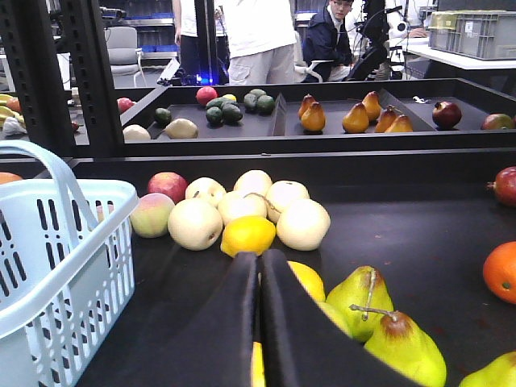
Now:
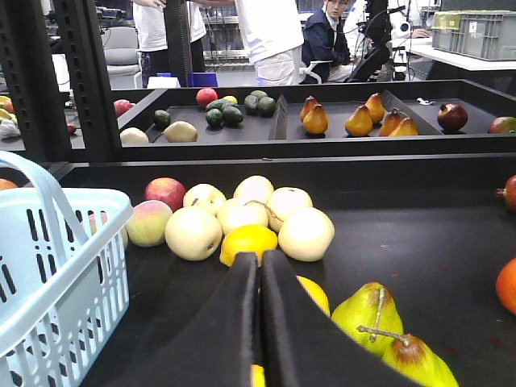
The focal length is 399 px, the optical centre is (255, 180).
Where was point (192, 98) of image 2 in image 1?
[192, 97]
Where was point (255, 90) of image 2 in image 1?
[254, 89]
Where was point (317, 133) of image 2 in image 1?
[314, 130]
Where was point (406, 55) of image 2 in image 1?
[403, 54]
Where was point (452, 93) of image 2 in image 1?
[448, 91]
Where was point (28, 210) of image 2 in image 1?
[38, 200]
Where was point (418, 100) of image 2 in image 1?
[414, 98]
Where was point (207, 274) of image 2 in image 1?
[208, 263]
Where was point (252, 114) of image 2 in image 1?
[251, 112]
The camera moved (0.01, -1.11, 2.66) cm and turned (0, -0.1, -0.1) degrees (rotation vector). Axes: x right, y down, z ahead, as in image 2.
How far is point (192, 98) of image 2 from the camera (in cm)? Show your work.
Same point in image 1: (192, 97)
Lens distortion: small
Without the rotation = (192, 97) rotated by (0, 0.1, 0.1) degrees = (193, 97)
Shift in x = 193 - 192 = 1 px, too small to triangulate
Depth by eye ~ 158.6 cm
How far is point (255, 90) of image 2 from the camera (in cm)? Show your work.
Same point in image 1: (254, 89)
Lens distortion: small
Without the rotation = (254, 89) rotated by (0, 0.1, 0.1) degrees = (255, 89)
Shift in y = 89 - 90 = -1 px, too small to triangulate
Depth by eye ~ 152.7 cm
